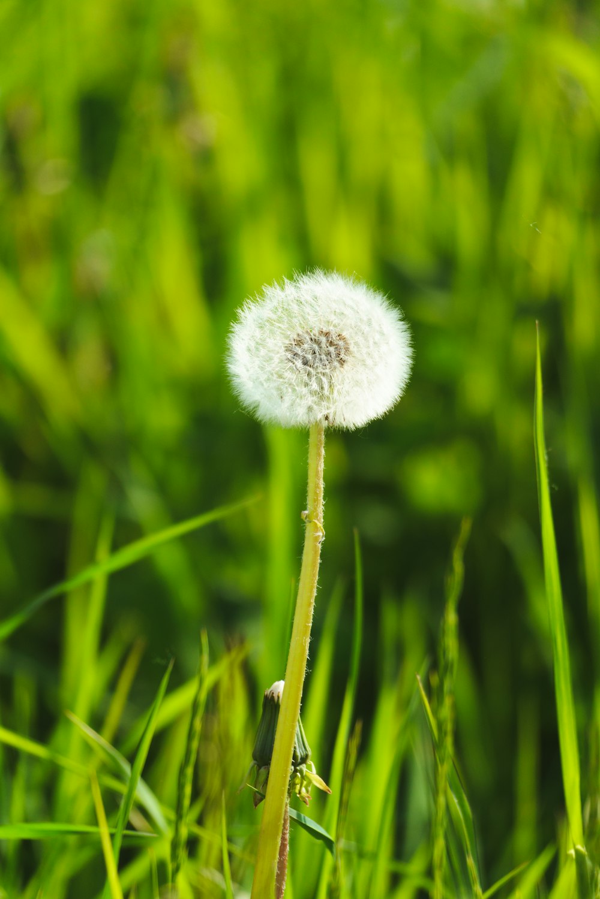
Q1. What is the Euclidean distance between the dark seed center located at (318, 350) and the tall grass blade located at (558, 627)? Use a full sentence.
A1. Taking depth into account, the dark seed center located at (318, 350) and the tall grass blade located at (558, 627) are 10.4cm apart.

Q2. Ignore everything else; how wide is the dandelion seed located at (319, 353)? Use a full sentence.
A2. The physical width of the dandelion seed located at (319, 353) comes out to 4.5cm.

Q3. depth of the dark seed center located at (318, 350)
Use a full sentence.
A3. Measured from the camera, the dark seed center located at (318, 350) is 33.0cm away.

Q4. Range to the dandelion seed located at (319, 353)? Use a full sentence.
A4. The z-distance from the camera to the dandelion seed located at (319, 353) is 32.9cm.

